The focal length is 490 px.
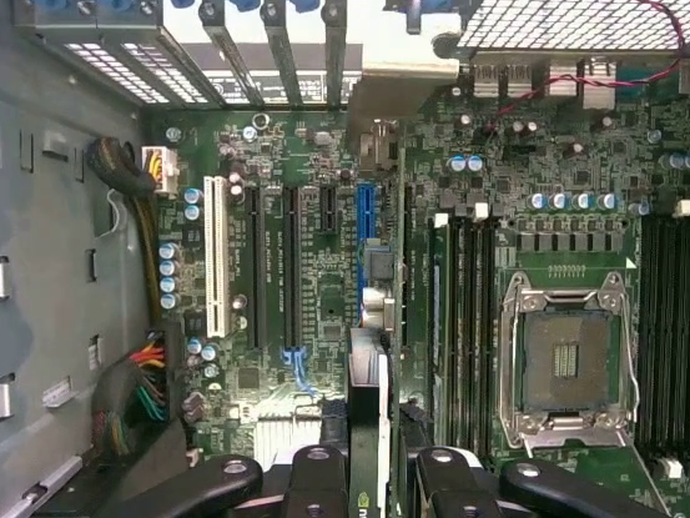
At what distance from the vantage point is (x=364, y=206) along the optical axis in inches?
10.47

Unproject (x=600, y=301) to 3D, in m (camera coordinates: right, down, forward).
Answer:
(0.146, 0.024, 0.277)

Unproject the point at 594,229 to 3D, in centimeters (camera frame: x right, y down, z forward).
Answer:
(14.3, -1.7, 27.9)

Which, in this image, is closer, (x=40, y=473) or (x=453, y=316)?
(x=40, y=473)

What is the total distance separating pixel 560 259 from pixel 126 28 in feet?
0.789

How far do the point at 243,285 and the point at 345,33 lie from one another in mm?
150

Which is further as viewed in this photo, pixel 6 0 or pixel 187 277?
pixel 187 277

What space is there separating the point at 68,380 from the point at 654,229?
306mm

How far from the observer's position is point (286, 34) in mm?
172

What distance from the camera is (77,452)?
0.652ft

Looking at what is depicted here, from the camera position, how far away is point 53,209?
0.609 feet

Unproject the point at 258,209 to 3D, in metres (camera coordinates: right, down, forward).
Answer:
(-0.047, -0.027, 0.267)

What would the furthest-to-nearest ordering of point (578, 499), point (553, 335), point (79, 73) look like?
point (553, 335), point (79, 73), point (578, 499)

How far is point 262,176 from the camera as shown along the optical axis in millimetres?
273

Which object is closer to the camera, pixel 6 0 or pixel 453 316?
pixel 6 0

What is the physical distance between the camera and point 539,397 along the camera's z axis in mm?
281

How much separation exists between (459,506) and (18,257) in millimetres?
160

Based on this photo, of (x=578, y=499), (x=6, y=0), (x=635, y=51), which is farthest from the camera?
(x=635, y=51)

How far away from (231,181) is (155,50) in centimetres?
8.9

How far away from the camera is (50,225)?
18.5 centimetres

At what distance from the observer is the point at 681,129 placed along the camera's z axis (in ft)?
0.915

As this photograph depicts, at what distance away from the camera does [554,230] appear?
27.8cm

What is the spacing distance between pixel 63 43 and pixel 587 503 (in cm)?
20.6
